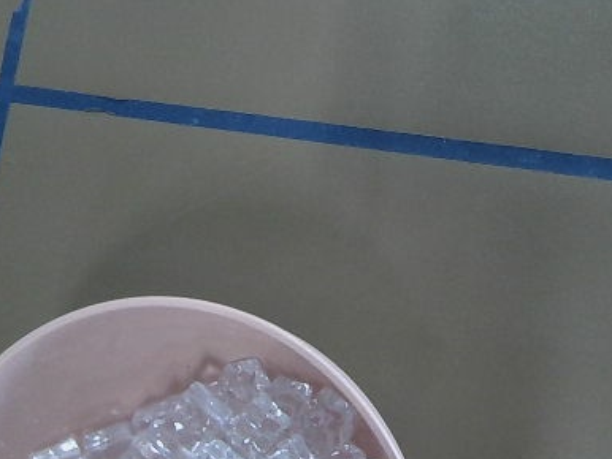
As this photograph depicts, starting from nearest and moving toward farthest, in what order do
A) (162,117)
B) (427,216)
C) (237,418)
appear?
(237,418), (427,216), (162,117)

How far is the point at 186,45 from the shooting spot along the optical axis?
38.6 centimetres

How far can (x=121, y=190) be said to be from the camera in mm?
391

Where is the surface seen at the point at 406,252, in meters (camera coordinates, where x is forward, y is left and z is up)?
(0.351, -0.048, -0.011)

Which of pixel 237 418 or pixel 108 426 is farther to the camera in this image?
pixel 108 426

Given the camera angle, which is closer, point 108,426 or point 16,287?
point 108,426

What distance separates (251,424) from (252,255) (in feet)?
0.278

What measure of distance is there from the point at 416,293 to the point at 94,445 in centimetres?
16.2

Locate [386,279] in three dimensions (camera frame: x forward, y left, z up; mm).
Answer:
(352, -39, -24)

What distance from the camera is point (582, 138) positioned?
0.332m

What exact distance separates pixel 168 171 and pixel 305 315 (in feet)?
0.339

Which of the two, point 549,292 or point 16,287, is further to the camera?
point 16,287

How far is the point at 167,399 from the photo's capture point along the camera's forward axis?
0.353 m

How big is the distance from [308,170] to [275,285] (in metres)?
0.060

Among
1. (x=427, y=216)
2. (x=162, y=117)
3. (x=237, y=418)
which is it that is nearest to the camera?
(x=237, y=418)

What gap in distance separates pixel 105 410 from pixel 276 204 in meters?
0.124

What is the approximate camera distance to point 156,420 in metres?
0.340

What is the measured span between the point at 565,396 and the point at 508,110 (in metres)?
0.135

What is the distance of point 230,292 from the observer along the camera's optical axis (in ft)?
1.222

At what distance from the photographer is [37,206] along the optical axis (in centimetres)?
40.3

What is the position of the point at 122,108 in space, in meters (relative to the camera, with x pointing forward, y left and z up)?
(0.393, 0.096, 0.064)

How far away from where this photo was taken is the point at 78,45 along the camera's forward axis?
1.320 ft

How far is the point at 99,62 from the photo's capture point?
39.9cm
